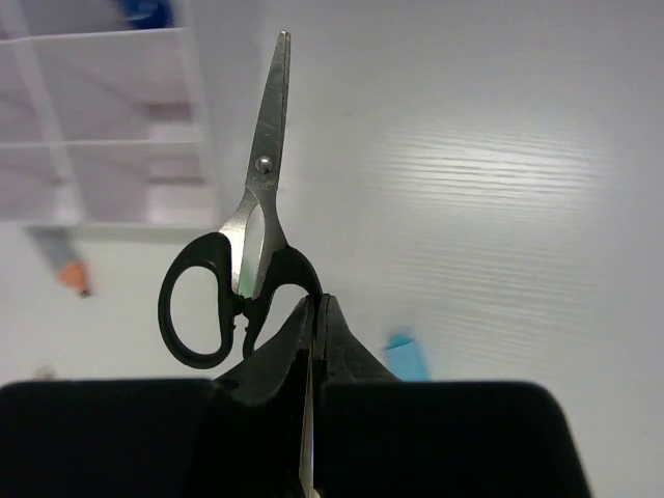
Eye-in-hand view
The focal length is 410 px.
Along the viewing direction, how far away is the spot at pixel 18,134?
The depth is 301mm.
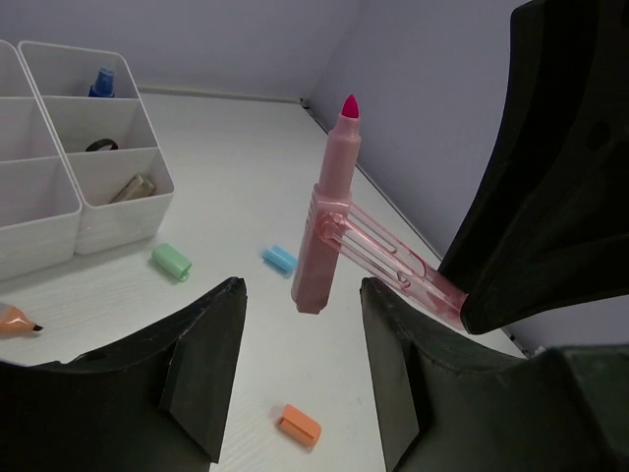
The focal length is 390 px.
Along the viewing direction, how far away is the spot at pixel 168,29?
The depth is 590mm.
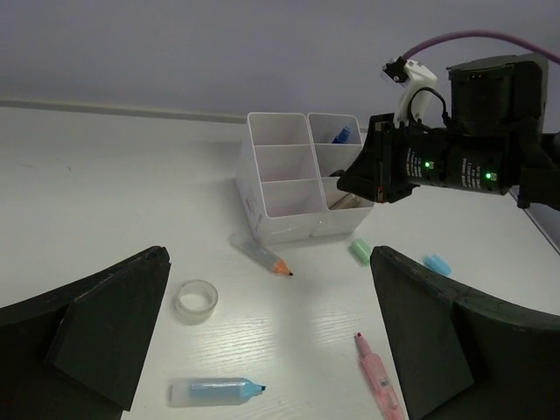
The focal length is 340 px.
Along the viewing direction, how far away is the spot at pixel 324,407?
The depth is 402mm.
